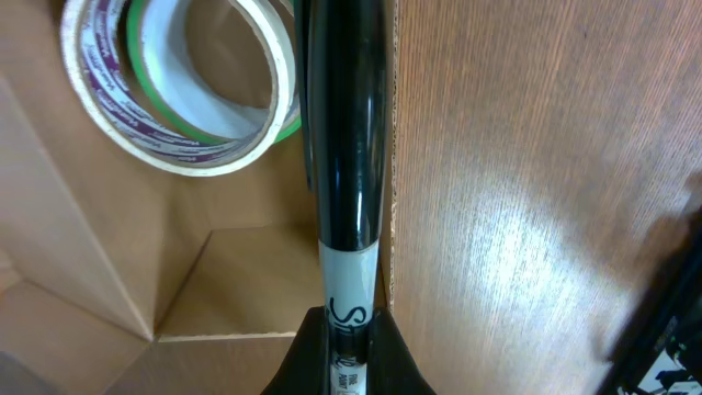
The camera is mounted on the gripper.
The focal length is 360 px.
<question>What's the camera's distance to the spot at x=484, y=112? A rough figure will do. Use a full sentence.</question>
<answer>From the viewpoint of this photo, the spot at x=484, y=112 is 9 in away.</answer>
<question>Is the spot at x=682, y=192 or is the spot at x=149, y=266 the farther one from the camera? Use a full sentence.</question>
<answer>Of the two, the spot at x=682, y=192 and the spot at x=149, y=266, the farther is the spot at x=682, y=192.</answer>
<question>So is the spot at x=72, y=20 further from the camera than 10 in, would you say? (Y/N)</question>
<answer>N</answer>
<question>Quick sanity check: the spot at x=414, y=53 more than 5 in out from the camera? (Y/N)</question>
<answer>Y</answer>
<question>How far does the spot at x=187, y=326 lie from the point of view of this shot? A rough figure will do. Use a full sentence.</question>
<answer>The spot at x=187, y=326 sits 8 in from the camera.</answer>
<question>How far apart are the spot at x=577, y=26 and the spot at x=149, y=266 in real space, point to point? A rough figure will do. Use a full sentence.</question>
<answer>The actual distance between the spot at x=577, y=26 and the spot at x=149, y=266 is close to 12 in.</answer>
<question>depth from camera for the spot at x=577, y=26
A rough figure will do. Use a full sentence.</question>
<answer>Looking through the camera, the spot at x=577, y=26 is about 8 in away.</answer>
